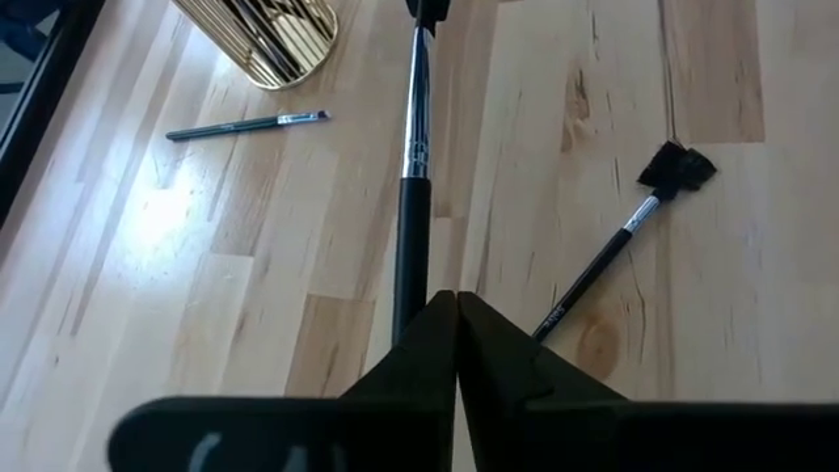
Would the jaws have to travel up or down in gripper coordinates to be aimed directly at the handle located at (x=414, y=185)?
Up.
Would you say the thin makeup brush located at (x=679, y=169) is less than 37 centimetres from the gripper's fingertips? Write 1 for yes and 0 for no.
1
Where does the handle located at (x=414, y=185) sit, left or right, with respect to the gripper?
Left.
